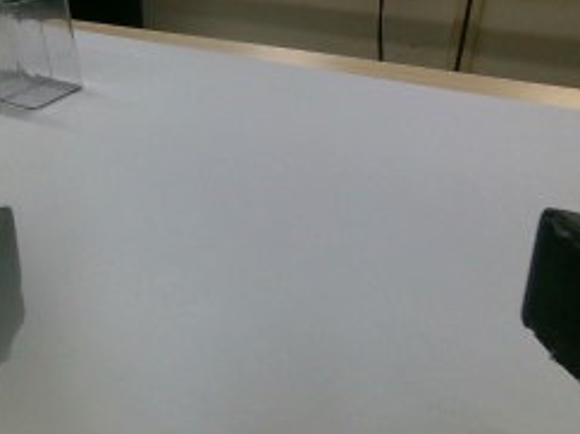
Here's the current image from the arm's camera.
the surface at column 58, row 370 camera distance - 7.9 in.
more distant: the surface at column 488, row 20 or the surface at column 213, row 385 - The surface at column 488, row 20.
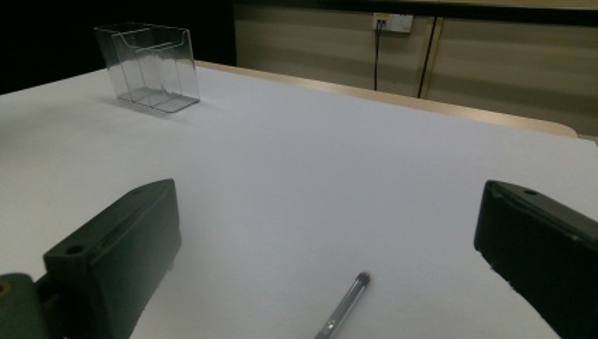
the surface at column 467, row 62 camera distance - 53.2 in.
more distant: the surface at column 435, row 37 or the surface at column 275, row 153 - The surface at column 435, row 37.
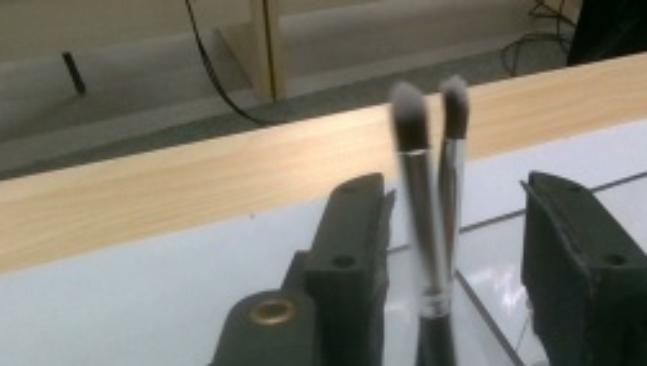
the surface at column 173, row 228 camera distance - 12.7 in.
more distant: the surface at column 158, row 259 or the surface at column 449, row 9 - The surface at column 449, row 9.
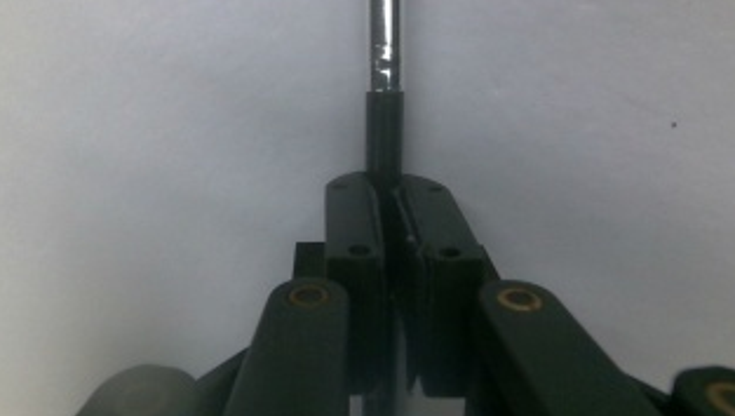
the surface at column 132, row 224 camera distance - 4.6 in.
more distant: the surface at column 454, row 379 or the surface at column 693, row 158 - The surface at column 693, row 158.
